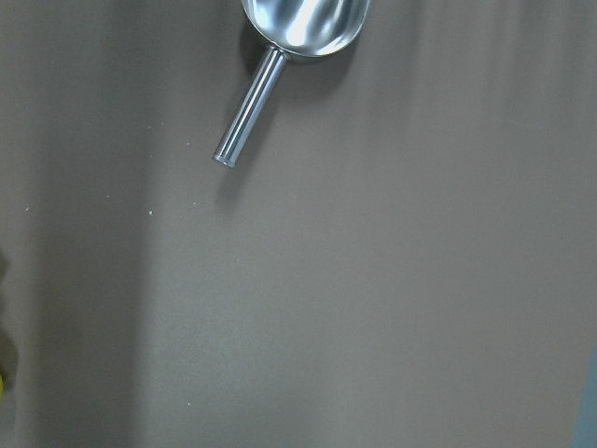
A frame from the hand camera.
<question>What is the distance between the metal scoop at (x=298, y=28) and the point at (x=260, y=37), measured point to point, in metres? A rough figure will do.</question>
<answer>Best guess: 0.04m.</answer>
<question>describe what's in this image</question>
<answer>A shiny metal scoop with a tubular handle lies on a plain grey-brown surface, with a bit of something yellow at the left edge and a blue strip at the lower right.</answer>
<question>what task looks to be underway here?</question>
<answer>No clear task is visible, though the robot may be about to pick something up from the surface.</answer>
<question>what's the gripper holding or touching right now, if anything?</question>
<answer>nothing that can be seen</answer>
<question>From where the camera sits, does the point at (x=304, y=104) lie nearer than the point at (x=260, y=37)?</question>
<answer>no</answer>
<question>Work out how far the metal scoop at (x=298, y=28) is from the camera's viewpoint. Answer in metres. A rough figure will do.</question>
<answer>Roughly 0.34m from the viewpoint.</answer>
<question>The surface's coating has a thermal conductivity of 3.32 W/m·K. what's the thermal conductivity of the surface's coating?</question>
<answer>The coating's thermal conductivity is 3.32 W/m·K.</answer>
